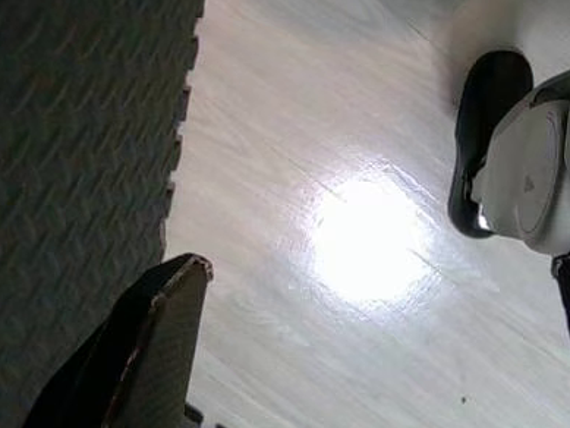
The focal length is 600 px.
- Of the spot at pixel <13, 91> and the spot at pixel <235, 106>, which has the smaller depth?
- The spot at pixel <13, 91>
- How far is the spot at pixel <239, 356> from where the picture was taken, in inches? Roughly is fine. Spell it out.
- Twenty-eight inches
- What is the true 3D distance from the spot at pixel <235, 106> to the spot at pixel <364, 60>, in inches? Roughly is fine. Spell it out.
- Six inches
